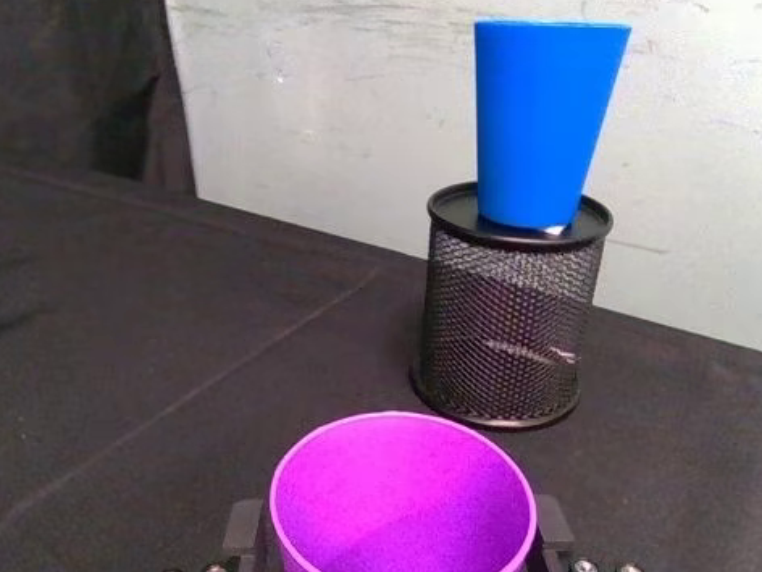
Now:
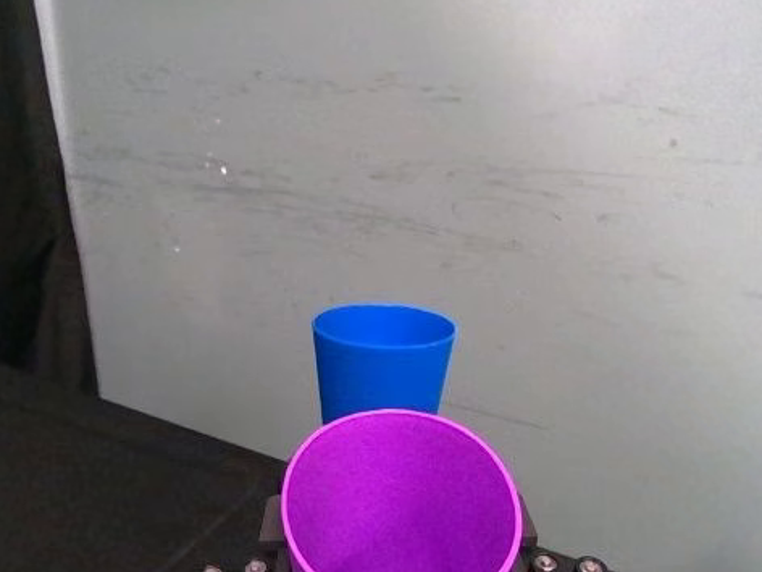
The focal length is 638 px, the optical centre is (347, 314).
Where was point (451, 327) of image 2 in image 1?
[624, 22]
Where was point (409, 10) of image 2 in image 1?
out of view
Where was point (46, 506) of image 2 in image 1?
[177, 274]
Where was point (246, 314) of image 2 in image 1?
[349, 145]
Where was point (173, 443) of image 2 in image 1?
[291, 235]
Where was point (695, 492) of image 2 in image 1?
out of view
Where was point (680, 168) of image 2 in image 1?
out of view
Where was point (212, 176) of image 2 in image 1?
out of view
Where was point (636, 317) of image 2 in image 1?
out of view
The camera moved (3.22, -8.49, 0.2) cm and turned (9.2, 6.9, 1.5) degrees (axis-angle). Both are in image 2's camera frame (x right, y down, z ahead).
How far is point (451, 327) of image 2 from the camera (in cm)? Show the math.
Same point in image 1: (624, 22)
Lens distortion: small
Without the rotation = (624, 22) rotated by (-9.2, -6.9, -1.5) degrees = (519, 142)
Parallax in y = 142 − 327 = -185 px
Pixels from centre = 142 − 314 = -172 px
Depth = (focal length × move down − pixels from centre × move ahead) / parallax = (638 × (-8.49) − (-172) × 0.2) / (-185) = (-5416.62 − (-34.4)) / (-185) = -5382.22 / (-185) = 29.1 cm
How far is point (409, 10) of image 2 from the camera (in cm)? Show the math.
Same point in image 1: out of view, so can't triangulate
Depth ≈ 63.5 cm
